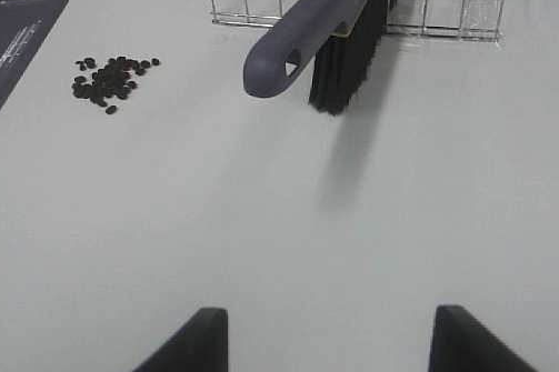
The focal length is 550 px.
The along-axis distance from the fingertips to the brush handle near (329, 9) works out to 28.9 centimetres.
